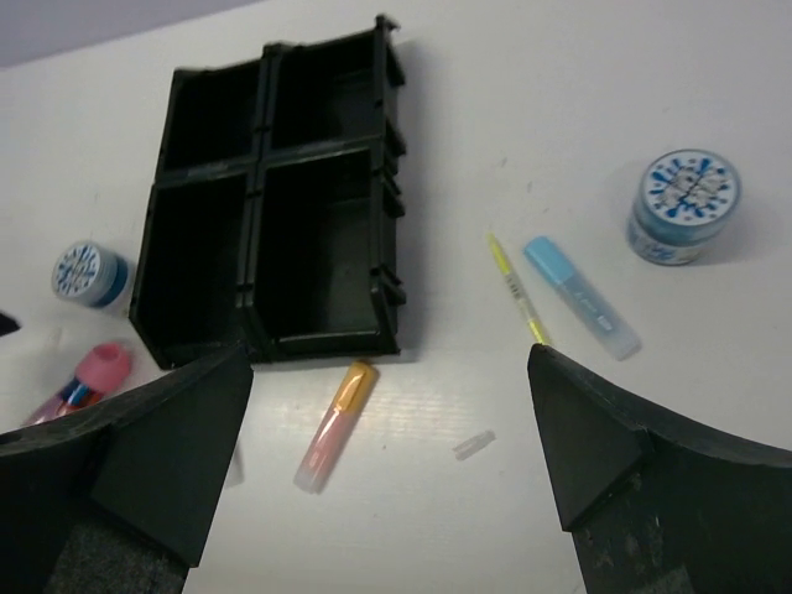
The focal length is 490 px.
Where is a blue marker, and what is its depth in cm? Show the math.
Location: (600, 318)
Endpoints: (531, 242), (631, 353)
Span in pixels = √((631 - 531)² + (353 - 242)²) = 149 px
True span ≈ 11.9 cm
Distance from the camera = focal length · true span / span in pixels = 490 · 11.9 / 149 = 39.1 cm
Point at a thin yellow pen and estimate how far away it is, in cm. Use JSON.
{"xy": [512, 281], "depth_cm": 41.7}
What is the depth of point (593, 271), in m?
0.41
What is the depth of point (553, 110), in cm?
46.5
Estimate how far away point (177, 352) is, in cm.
44.7
